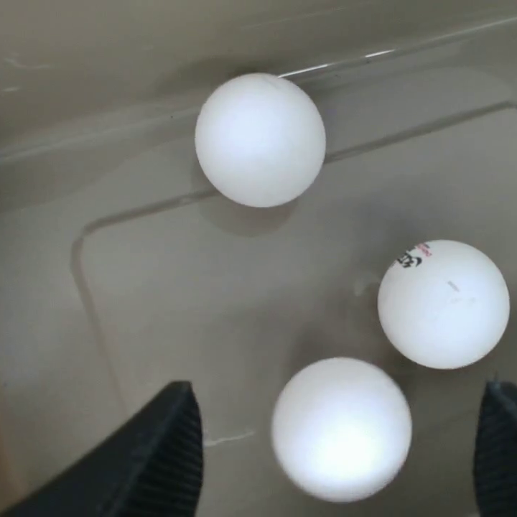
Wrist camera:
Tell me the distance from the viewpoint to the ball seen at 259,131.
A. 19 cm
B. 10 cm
A. 19 cm
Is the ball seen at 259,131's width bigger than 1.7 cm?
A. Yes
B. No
A. Yes
